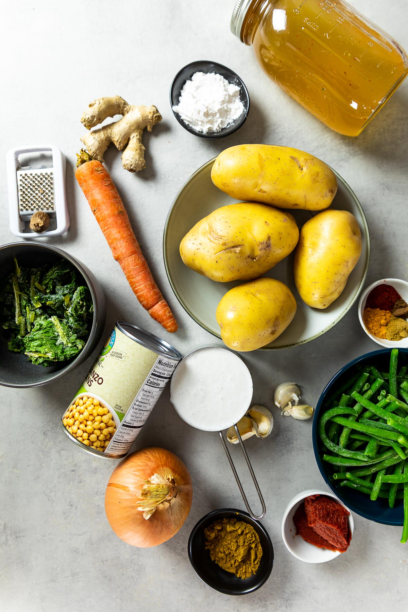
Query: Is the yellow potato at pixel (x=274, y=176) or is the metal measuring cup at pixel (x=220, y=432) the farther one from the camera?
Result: The metal measuring cup.
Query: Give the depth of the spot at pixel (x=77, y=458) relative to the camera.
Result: 45.6 centimeters.
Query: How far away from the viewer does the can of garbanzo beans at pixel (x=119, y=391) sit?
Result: 38.2 centimeters.
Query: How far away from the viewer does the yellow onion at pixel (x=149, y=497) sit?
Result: 39.1 centimeters.
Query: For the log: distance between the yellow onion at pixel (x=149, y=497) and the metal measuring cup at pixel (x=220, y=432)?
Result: 8.9 centimeters.
